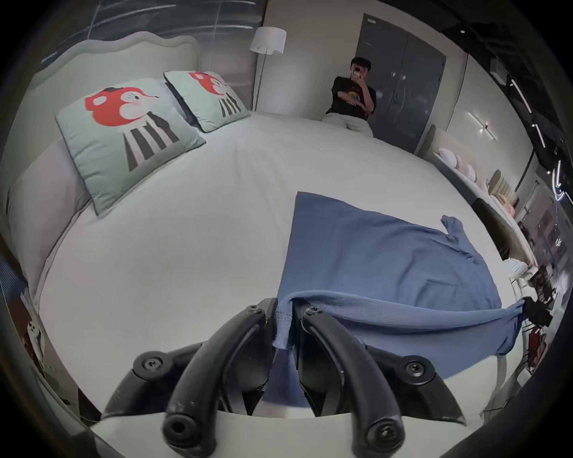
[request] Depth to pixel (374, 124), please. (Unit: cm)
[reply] It's about 212 cm away.
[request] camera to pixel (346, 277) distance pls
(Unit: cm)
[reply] Maybe 23 cm.
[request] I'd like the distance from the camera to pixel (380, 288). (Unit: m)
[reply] Around 0.22 m.
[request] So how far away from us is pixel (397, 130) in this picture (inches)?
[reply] That's 82 in.
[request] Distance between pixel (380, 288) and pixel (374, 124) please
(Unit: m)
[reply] The distance is about 2.85 m.
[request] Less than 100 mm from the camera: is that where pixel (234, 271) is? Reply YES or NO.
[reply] NO
